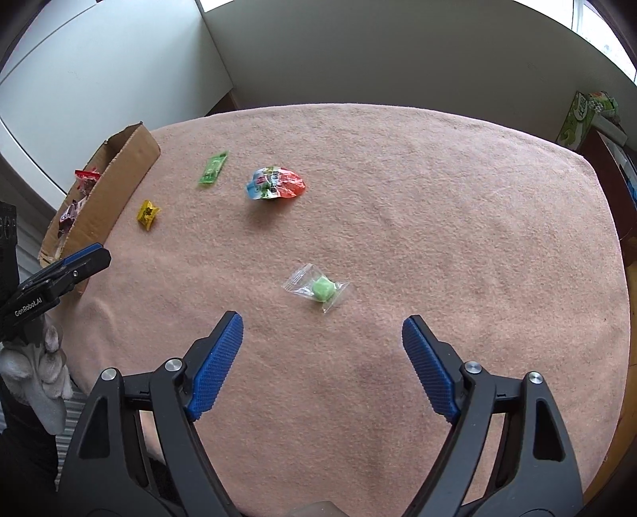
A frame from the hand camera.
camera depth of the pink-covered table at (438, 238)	16 centimeters
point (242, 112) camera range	29 centimeters
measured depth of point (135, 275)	20 centimeters
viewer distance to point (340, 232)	18 centimeters
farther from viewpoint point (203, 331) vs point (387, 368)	Point (203, 331)
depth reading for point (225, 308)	17 centimeters
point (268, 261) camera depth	18 centimeters
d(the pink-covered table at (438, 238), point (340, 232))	7 centimeters
